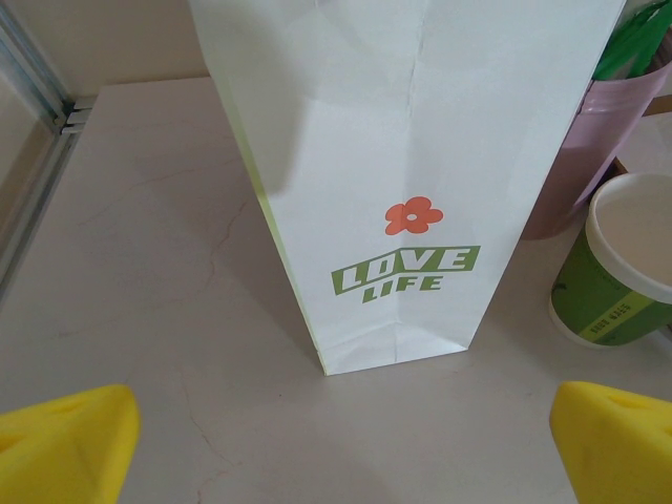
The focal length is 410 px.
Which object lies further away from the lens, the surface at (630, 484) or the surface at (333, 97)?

the surface at (333, 97)

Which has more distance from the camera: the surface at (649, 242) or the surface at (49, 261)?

the surface at (49, 261)

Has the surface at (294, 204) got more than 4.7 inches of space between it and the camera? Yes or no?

yes

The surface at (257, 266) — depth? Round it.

14 inches

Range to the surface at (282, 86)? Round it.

4 inches

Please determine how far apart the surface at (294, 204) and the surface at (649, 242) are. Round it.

8 inches

